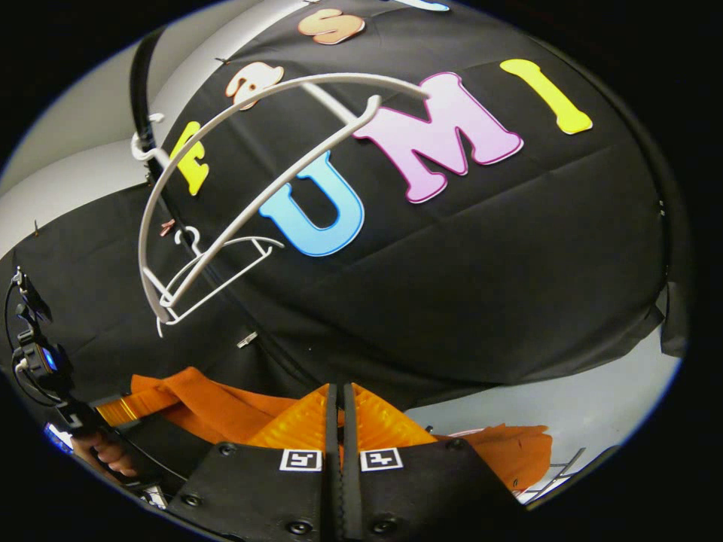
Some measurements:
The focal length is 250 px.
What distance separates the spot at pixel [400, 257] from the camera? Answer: 63.9 centimeters or so.
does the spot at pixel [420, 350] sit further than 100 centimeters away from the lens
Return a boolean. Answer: False
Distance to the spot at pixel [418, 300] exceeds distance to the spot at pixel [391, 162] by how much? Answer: Looks like 16.4 centimeters.
